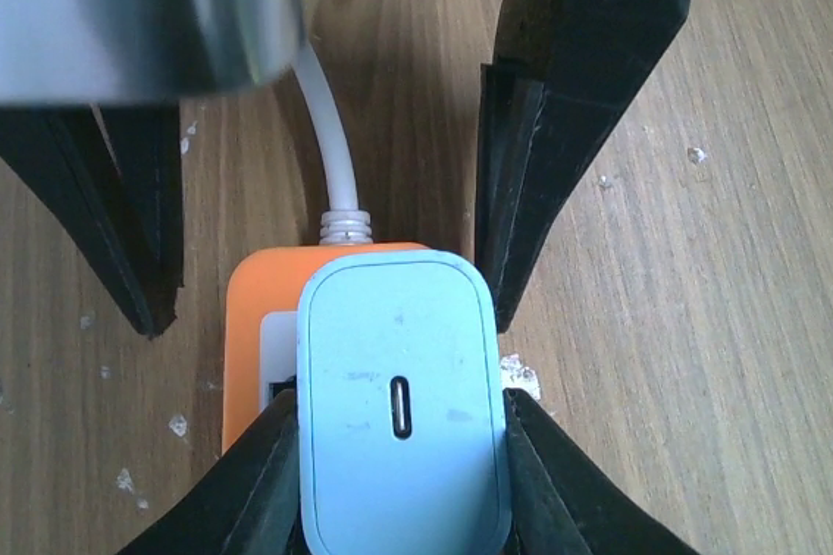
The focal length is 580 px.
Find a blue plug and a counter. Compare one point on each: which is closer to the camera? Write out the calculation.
Blue plug: pixel (404, 435), depth ≈ 7.7 cm
Counter: pixel (700, 304), depth ≈ 15.2 cm
Compare the depths: 7.7 < 15.2
Answer: blue plug
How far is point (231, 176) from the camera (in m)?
0.165
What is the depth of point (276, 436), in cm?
7.5
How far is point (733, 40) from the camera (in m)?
0.173
